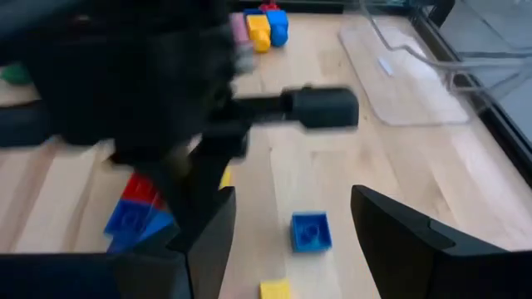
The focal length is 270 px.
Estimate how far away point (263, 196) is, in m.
0.281
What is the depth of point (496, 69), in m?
0.393
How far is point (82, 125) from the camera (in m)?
0.081
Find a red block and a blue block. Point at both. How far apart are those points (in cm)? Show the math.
Red block: at (141, 192), depth ≈ 24.6 cm
Blue block: at (311, 233), depth ≈ 24.4 cm
Difference in the image plane ≈ 15.9 cm
Depth difference = 24.6 - 24.4 = 0.2 cm
Total distance = √(difference in the image plane² + depth difference²) = √(15.9² + 0.2²) = 15.9 cm
